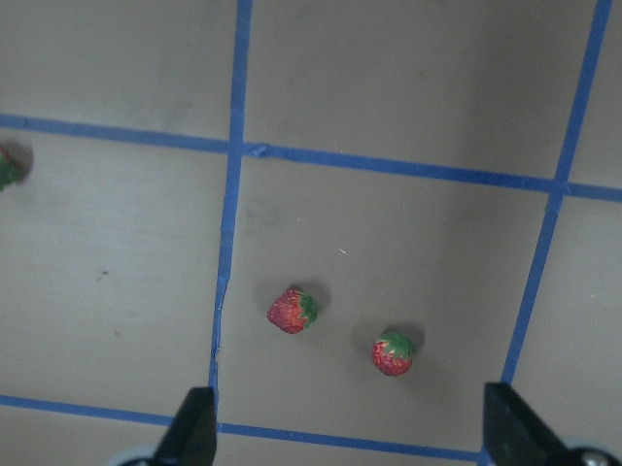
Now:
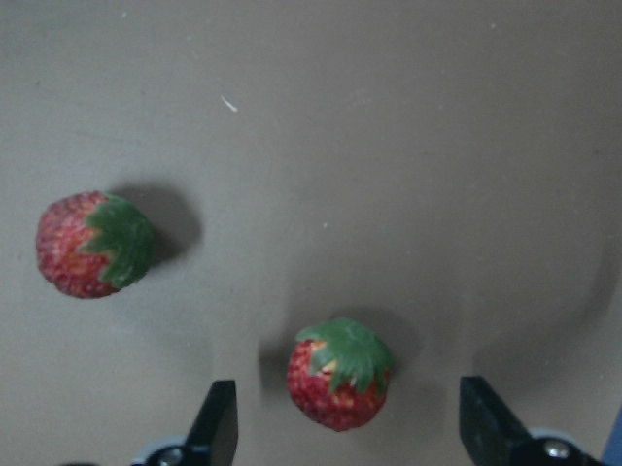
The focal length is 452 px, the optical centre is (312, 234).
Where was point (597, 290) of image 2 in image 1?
[491, 312]
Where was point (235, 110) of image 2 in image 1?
[345, 252]
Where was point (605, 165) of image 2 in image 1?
[490, 265]
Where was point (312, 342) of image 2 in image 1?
[383, 342]
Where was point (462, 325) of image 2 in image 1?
[440, 329]
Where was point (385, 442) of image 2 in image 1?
[411, 380]
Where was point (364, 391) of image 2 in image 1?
[405, 360]
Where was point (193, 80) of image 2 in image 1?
[327, 242]
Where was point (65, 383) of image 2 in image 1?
[270, 369]
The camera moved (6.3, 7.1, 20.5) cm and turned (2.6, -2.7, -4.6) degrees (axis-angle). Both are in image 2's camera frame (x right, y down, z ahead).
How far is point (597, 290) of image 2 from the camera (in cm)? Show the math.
In image 1: (491, 312)
Lens distortion: small
Without the rotation = (491, 312) rotated by (-2.6, 2.7, 4.6) degrees = (510, 351)
Disparity in x = 510 − 597 = -87 px
Pixels from centre = 510 − 312 = 198 px
Depth = (focal length × move right − pixels from centre × move ahead) / disparity = (452 × 6.3 − 198 × 20.5) / (-87) = (2847.6 − 4059) / (-87) = -1211.4 / (-87) = 13.9 cm
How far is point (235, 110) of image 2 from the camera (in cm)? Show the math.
In image 1: (345, 252)
Lens distortion: small
Without the rotation = (345, 252) rotated by (-2.6, 2.7, 4.6) degrees = (364, 276)
Disparity in y = 276 − 110 = 166 px
Pixels from centre = 276 − 234 = 42 px
Depth = (focal length × move down − pixels from centre × move ahead) / disparity = (452 × 7.1 − 42 × 20.5) / 166 = (3209.2 − 861) / 166 = 2348.2 / 166 = 14.1 cm
